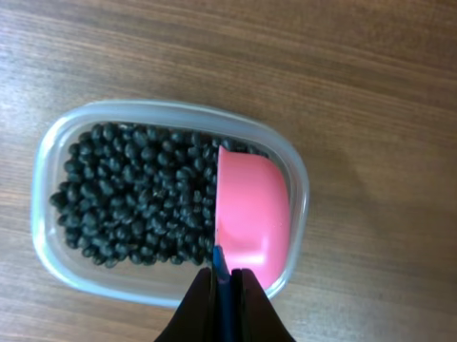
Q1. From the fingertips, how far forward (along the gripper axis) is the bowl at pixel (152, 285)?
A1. Around 7.5cm.

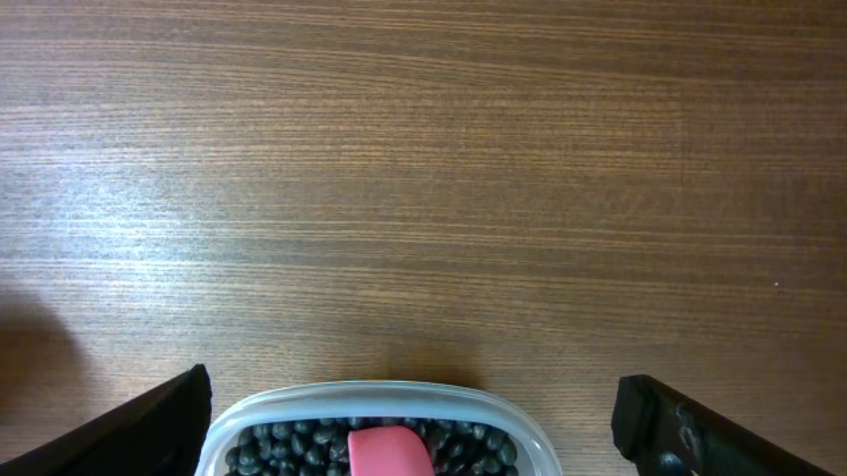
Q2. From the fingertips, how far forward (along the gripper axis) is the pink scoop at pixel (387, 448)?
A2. Around 6.0cm.

